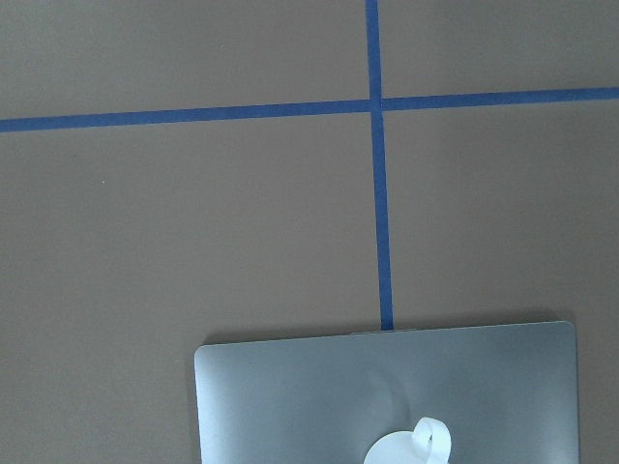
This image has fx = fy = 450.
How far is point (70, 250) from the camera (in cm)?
36.5
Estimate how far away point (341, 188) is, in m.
0.36
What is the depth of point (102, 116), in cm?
36.0
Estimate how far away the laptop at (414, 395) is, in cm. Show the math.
Physical size ≈ 30.9 cm
Opposite edges: (197, 399), (578, 392)
Apparent size = √((578 - 197)² + (399 - 392)²) = 381 px
Depth = focal length · physical size / apparent size = 450 · 30.9 / 381 = 36.5 cm
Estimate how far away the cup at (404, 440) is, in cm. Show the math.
Physical size ≈ 5.7 cm
Opposite edges: (377, 440), (451, 440)
Apparent size = 451 - 377 = 74 px
Depth = focal length · physical size / apparent size = 450 · 5.7 / 74 = 34.7 cm
